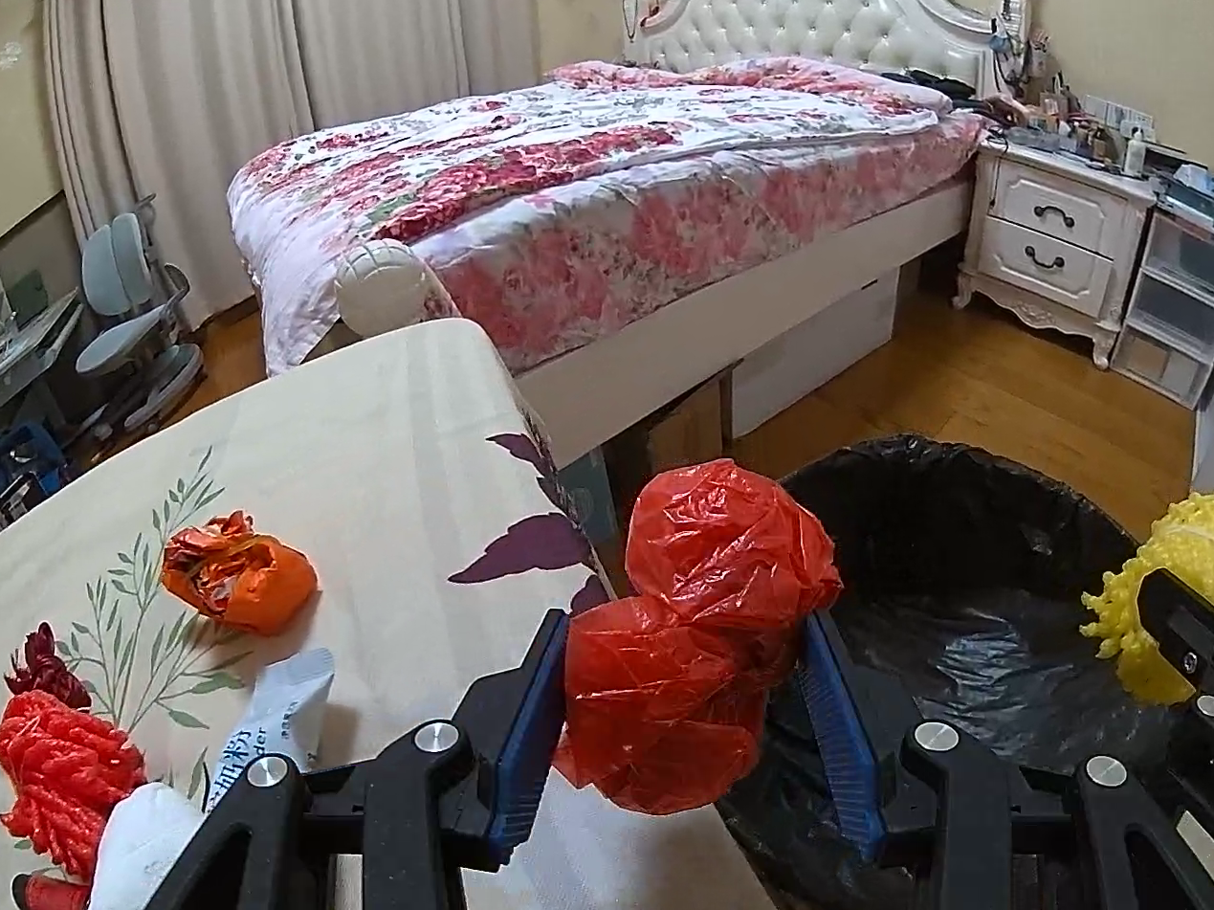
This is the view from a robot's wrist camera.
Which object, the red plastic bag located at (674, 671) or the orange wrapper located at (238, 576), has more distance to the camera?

orange wrapper

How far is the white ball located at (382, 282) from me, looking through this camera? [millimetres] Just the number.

467

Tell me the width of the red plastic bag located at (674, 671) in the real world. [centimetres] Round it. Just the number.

4

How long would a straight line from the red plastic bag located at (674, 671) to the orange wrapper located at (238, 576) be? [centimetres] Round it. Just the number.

16

